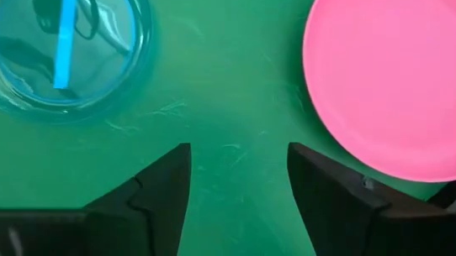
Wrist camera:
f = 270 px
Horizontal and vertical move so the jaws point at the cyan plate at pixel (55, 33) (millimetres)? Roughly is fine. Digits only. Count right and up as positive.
(-145, +33)
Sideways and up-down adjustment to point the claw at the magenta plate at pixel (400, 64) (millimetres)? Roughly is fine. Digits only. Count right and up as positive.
(+149, +9)
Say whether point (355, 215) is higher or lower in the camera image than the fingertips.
lower
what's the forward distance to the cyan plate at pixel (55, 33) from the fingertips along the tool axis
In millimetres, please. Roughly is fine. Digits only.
143
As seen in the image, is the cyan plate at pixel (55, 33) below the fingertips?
no
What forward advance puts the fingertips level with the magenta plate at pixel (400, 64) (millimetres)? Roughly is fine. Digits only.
132
